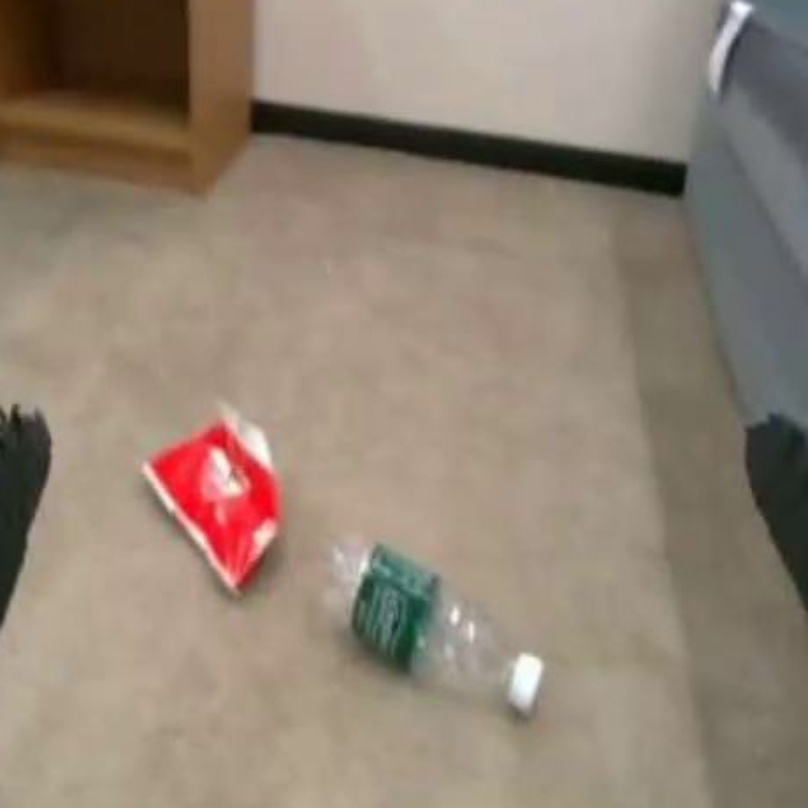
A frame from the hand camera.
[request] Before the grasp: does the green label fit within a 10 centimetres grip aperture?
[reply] yes
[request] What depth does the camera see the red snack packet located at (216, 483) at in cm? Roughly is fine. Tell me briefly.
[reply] 77 centimetres, roughly.
